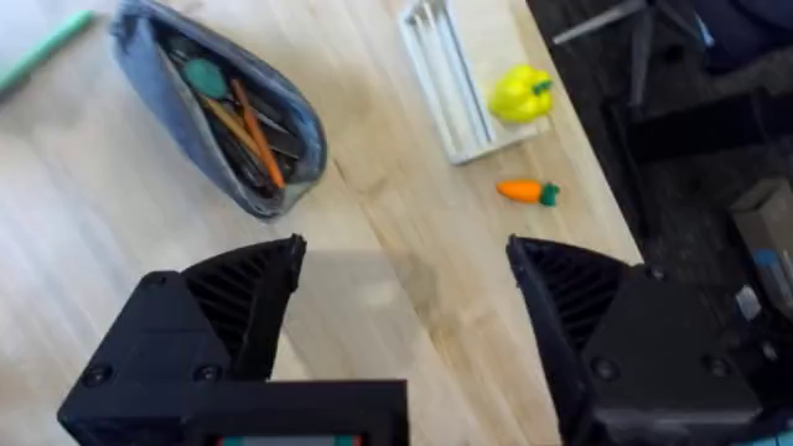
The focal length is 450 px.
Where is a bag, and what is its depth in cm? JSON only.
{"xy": [153, 31], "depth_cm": 38.0}
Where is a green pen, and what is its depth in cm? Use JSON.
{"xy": [76, 24], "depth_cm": 43.2}
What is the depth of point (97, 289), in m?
0.435
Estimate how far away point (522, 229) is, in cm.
57.1
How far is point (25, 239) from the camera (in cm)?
42.0
